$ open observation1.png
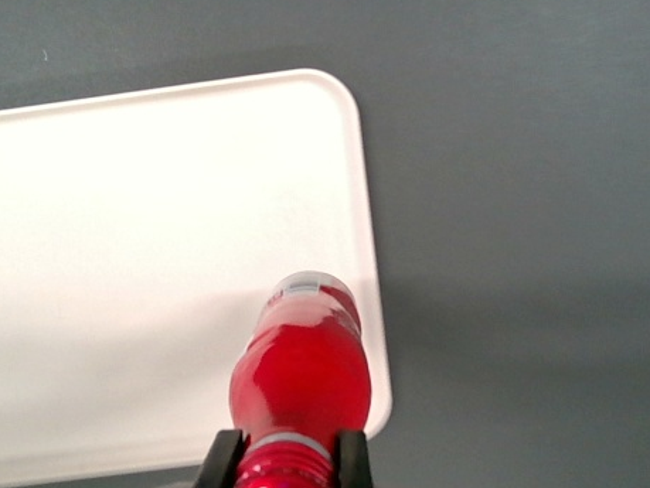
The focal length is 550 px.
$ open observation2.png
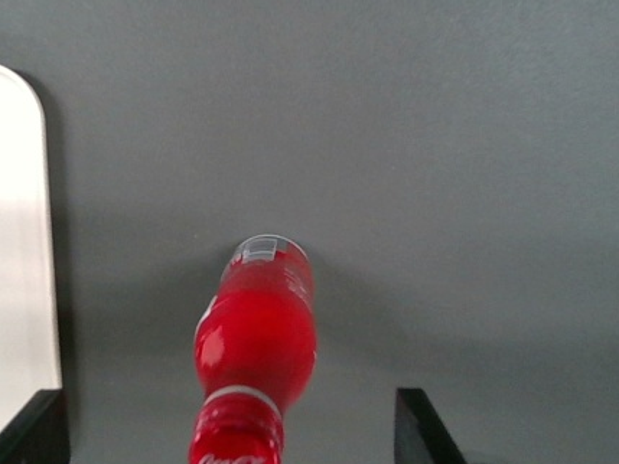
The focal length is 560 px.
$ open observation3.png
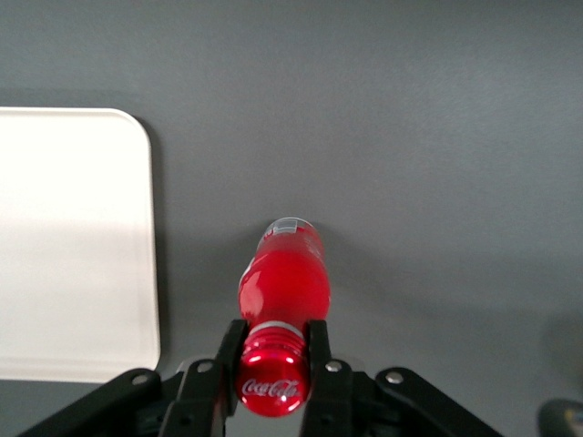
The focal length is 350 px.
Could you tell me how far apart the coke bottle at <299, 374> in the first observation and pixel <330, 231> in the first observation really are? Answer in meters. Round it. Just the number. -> 0.23
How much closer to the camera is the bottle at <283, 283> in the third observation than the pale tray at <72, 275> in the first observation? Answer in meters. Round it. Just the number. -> 0.21
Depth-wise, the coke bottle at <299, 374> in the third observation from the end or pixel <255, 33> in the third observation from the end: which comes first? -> coke bottle at <299, 374> in the third observation from the end
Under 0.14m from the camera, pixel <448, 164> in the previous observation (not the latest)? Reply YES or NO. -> NO
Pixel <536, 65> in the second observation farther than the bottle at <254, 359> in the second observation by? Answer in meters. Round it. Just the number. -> 0.12
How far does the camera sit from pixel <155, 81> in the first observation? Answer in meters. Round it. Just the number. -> 0.38
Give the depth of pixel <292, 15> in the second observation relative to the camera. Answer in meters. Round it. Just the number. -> 0.31
